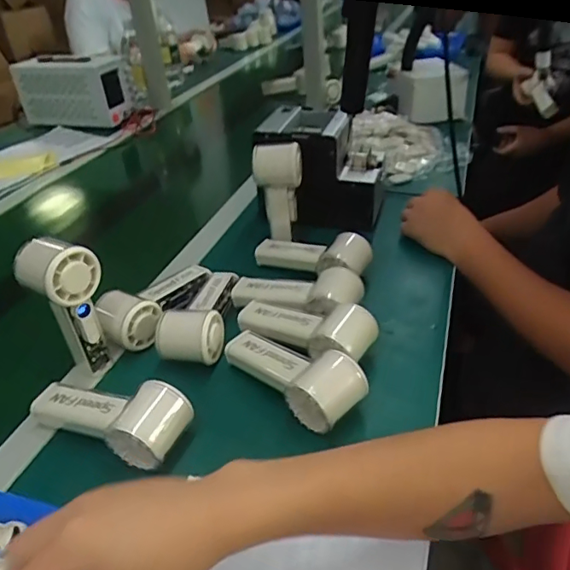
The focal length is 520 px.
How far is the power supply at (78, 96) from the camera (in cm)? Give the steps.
Edge pixels: (16, 92), (127, 89)
True span ≈ 27.9 cm
Span in the image = √((127 − 16)² + (92 − 89)²) = 111 px
Distance = focal length × true span ÷ span in the image = 520 × 27.9 ÷ 111 = 130.7 cm
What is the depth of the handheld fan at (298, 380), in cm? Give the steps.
Edge pixels: (244, 330), (344, 415)
True span ≈ 12.9 cm
Span in the image = √((344 − 244)² + (415 − 330)²) = 131 px
Distance = focal length × true span ÷ span in the image = 520 × 12.9 ÷ 131 = 51.2 cm
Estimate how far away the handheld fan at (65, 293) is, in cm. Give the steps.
Edge pixels: (24, 243), (109, 361)
True span ≈ 14.8 cm
Span in the image = √((109 − 24)² + (361 − 243)²) = 145 px
Distance = focal length × true span ÷ span in the image = 520 × 14.8 ÷ 145 = 53.1 cm
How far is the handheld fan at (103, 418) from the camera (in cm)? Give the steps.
Edge pixels: (49, 385), (174, 444)
True span ≈ 12.8 cm
Span in the image = √((174 − 49)² + (444 − 385)²) = 138 px
Distance = focal length × true span ÷ span in the image = 520 × 12.8 ÷ 138 = 48.2 cm
